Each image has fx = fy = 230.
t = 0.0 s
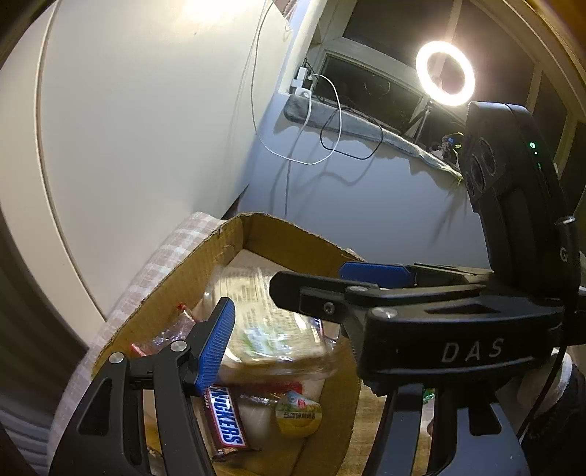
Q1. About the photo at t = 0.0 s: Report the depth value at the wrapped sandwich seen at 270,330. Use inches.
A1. 6.3 in.

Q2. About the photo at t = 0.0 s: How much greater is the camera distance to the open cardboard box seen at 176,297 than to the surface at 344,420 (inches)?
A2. 2.2 in.

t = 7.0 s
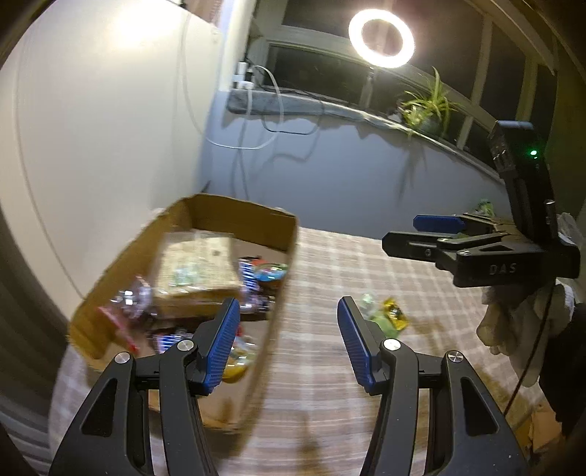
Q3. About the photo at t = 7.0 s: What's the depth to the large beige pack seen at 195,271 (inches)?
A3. 7.7 in.

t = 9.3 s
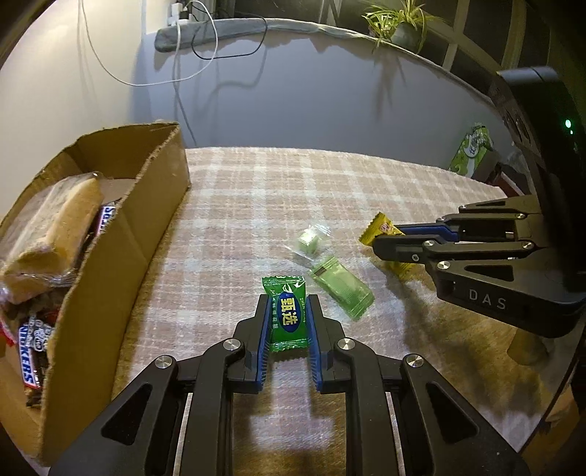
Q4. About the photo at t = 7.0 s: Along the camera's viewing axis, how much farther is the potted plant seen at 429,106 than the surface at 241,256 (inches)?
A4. 10.6 in.

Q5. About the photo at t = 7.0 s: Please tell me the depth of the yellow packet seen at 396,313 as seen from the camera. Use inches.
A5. 10.5 in.

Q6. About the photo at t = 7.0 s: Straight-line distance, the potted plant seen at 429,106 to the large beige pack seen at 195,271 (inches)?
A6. 34.0 in.

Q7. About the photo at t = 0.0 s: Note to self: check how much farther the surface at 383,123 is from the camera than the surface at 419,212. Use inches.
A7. 19.5 in.

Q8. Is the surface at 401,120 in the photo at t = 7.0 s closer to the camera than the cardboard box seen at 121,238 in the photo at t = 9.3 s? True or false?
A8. False.

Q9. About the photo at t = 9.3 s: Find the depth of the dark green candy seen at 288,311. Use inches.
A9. 4.7 in.

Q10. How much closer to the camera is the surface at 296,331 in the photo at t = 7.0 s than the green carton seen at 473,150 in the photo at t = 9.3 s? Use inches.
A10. 14.4 in.

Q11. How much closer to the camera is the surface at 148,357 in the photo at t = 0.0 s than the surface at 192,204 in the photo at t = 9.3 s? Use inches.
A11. 4.5 in.

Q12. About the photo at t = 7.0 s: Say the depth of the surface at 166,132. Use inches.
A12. 14.3 in.

